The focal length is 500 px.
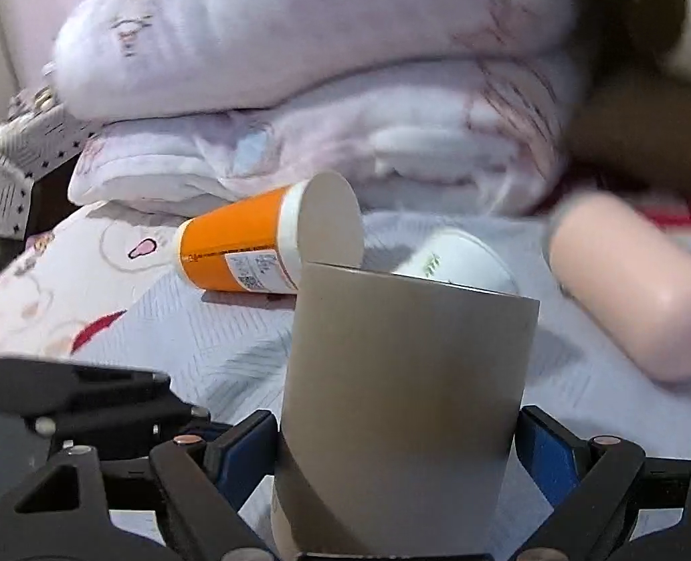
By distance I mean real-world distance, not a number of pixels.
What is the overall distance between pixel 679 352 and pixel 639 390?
3.4 cm

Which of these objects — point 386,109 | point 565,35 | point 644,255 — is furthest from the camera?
point 565,35

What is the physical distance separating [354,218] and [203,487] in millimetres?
295

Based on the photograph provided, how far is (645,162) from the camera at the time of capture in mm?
368

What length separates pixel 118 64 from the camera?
0.474 meters

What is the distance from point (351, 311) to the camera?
0.371 feet

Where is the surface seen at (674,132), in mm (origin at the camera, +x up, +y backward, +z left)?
(130, -337, -271)

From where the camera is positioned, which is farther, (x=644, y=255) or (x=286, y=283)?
(x=286, y=283)

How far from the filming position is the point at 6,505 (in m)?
0.062

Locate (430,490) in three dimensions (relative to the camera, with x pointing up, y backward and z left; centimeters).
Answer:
(-5.1, -11.1, -2.0)

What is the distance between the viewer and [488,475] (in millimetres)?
116

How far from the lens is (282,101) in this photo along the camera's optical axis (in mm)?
458

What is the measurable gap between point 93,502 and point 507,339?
94 millimetres

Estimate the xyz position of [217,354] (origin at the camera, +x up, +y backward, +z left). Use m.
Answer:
(-0.048, -0.319, 0.085)

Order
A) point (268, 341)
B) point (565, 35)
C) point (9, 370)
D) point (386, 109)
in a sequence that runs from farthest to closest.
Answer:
point (565, 35) → point (386, 109) → point (268, 341) → point (9, 370)

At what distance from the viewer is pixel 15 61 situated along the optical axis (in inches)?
73.89

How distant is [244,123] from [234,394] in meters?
0.316

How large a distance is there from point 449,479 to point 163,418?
0.366ft

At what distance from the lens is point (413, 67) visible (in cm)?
37.5

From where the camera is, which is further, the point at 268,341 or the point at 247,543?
the point at 268,341

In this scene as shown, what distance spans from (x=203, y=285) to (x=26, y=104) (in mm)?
1958

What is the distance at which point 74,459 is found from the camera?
0.080m
